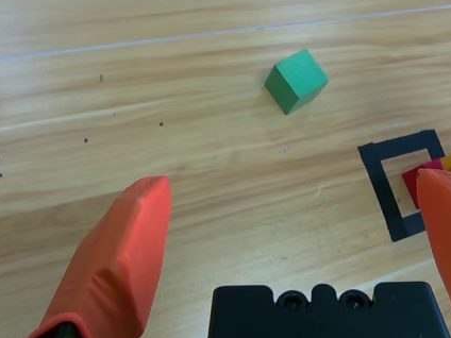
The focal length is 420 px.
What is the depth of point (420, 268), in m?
0.413
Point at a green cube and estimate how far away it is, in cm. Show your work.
Position in the image: (297, 82)
Edges: (272, 97), (318, 65)
Size in the image = sqrt((318 - 272)^2 + (97 - 65)^2) = 56 px
Real size ≈ 5.6 cm
Distance = focal length * real size / size in the image = 420 * 5.6 / 56 = 42.0 cm
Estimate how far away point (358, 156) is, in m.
0.433
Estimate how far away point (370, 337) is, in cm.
7.1
